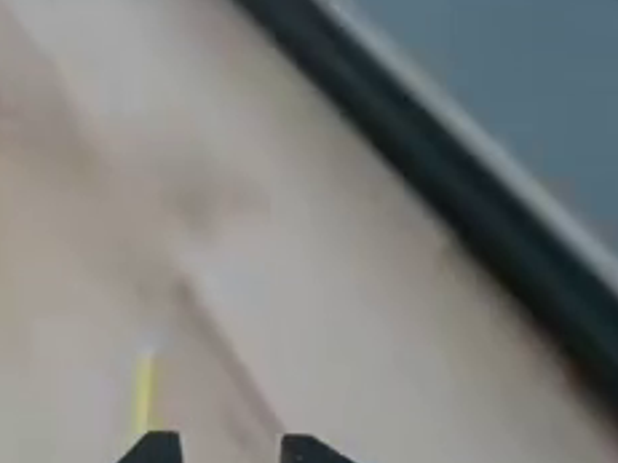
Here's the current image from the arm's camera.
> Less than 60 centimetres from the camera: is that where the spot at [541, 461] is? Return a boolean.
True
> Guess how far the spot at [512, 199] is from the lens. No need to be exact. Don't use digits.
Thirty-two centimetres
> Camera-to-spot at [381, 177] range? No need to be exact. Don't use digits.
Thirty-four centimetres
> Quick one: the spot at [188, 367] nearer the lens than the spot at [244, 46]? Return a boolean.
True
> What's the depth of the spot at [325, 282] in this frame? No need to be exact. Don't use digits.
Thirty-one centimetres
